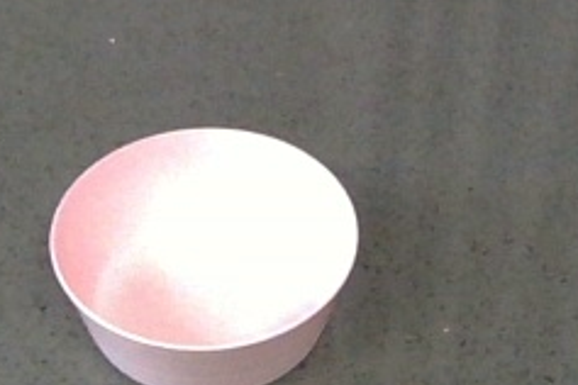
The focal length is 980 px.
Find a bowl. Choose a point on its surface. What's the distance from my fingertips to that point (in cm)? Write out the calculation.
Where the fingertips would meet: at (316, 280), depth ~ 10.0 cm
Bowl: at (203, 261), depth ~ 42.7 cm
Forward = object depth - fingertip depth = 42.7 - 10.0 = 32.7 cm
Right of the fingertips ~ -2.4 cm
Down from the fingertips ~ 6.5 cm
Straight-line distance = sqrt(forward**2 + right**2 + down**2) = sqrt(32.7**2 + (-2.4)**2 + 6.5**2) = 33.4 cm
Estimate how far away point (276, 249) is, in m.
0.428
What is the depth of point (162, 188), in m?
0.435
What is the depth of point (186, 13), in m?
0.611
